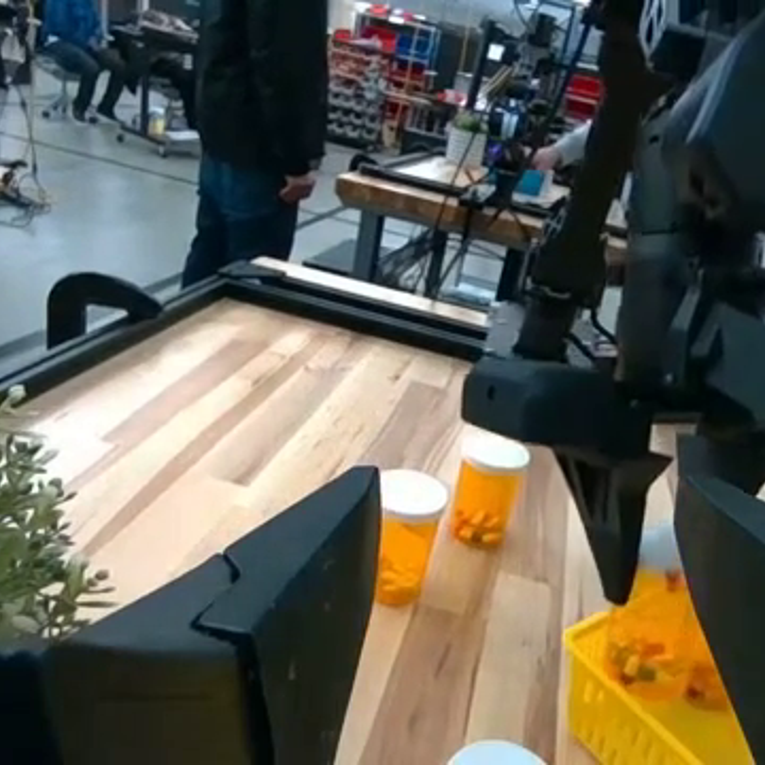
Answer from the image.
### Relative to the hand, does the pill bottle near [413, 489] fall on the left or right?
Left

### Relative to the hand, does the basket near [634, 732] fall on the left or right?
Right

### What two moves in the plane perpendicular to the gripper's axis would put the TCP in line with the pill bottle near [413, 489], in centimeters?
Left: 4.7 centimeters, down: 13.1 centimeters

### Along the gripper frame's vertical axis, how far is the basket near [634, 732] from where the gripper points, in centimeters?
Down: 18.7 centimeters

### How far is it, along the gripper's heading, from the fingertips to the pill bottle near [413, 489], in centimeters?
24.9 centimeters

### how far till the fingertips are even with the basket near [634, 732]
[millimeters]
133 millimeters

